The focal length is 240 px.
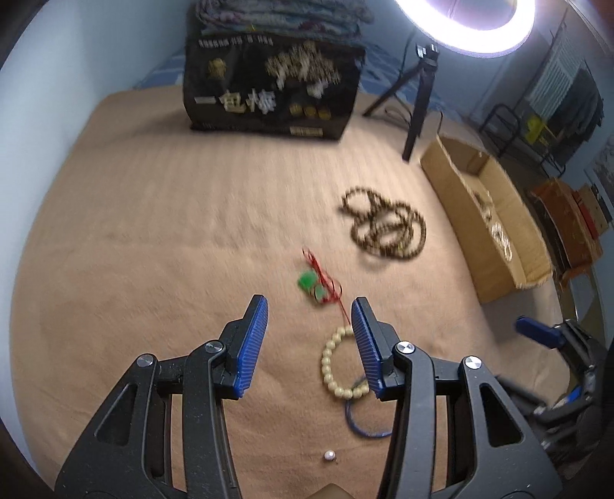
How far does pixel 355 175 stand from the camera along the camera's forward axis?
0.300 meters

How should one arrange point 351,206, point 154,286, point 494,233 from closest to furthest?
point 154,286 → point 351,206 → point 494,233

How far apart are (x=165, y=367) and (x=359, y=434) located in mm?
177

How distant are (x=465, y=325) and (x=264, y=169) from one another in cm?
30.6

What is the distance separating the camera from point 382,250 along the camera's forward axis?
0.244 meters

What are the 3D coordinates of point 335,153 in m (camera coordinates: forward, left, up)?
(0.317, -0.039, 0.126)

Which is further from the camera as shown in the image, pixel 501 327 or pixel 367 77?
pixel 367 77

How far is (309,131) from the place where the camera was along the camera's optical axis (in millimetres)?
310

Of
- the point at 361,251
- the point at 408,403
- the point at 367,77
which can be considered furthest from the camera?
the point at 367,77

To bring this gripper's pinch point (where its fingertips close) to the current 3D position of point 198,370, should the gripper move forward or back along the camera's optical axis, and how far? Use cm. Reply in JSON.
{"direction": "back", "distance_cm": 6.8}

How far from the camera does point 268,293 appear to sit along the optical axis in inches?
7.95

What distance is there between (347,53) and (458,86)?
1.934m

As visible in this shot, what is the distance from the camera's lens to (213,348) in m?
0.075

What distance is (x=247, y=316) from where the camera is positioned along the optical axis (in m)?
0.097

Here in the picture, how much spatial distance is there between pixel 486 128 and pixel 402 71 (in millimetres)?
1508

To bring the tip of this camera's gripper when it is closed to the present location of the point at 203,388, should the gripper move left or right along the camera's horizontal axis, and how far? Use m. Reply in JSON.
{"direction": "left", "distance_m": 0.030}

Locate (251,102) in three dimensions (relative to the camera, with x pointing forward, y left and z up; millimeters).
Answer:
(271, 76, 187)

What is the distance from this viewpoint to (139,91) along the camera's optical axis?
1.084ft

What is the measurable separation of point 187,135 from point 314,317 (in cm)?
29.9

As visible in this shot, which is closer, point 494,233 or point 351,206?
point 351,206

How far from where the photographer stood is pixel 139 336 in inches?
6.12

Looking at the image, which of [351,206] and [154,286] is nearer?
[154,286]

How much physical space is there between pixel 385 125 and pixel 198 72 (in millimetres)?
339

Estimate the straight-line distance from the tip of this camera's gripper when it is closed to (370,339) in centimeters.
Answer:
5.4

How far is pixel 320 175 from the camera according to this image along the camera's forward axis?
286 millimetres

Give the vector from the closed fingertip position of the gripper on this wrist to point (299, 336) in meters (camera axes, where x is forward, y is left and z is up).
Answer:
(0.058, 0.007, -0.045)

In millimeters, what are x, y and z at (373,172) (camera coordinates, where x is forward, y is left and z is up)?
(311, -91, 96)
